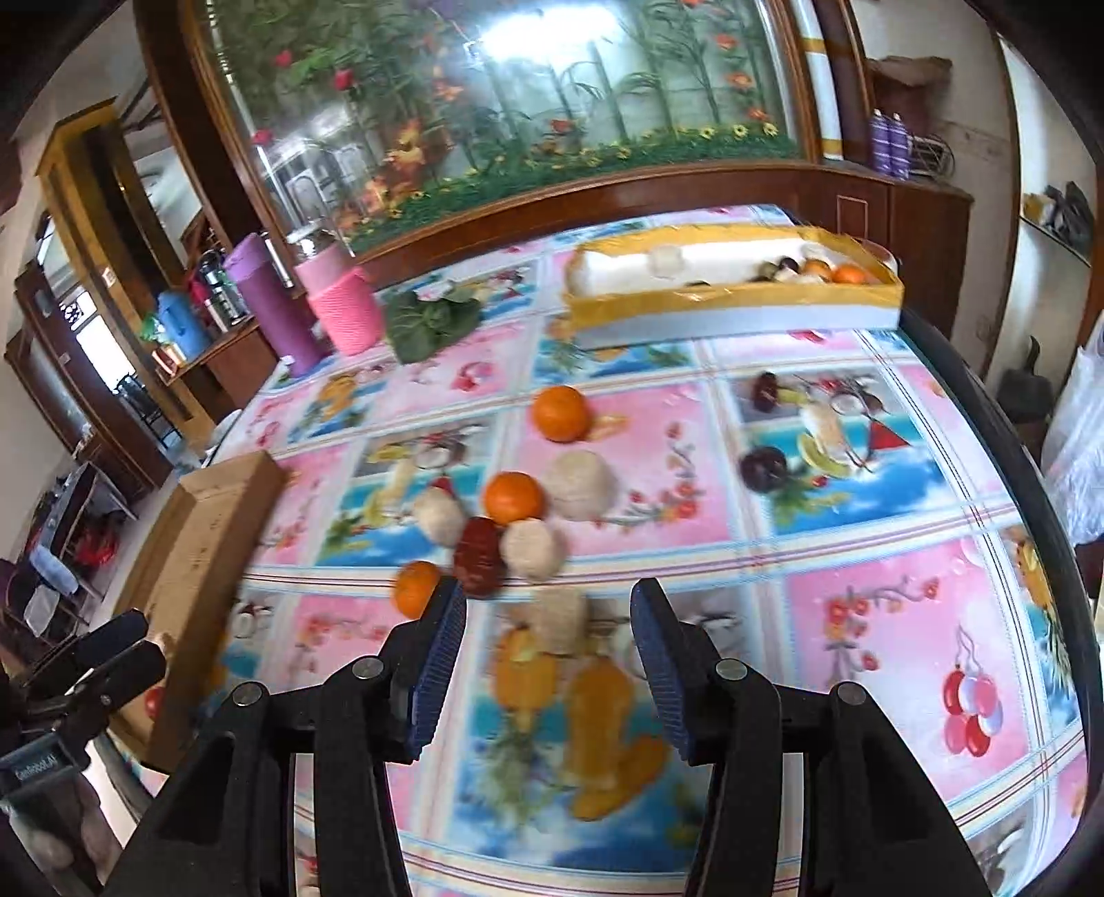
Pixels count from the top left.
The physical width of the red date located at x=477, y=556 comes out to 2.5 cm.
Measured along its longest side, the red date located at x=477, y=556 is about 4.3 cm.
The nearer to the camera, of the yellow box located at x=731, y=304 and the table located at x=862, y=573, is the table.
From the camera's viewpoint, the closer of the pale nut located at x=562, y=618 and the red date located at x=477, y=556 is the pale nut.
